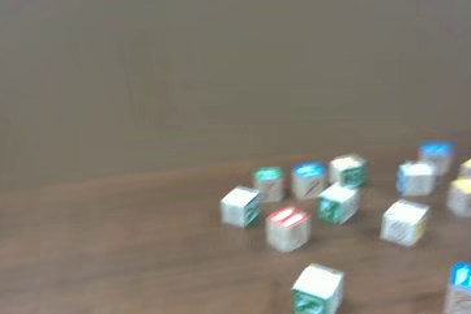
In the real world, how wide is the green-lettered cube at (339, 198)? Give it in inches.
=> 1.7 inches
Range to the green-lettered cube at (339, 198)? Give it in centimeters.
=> 45.2 centimeters
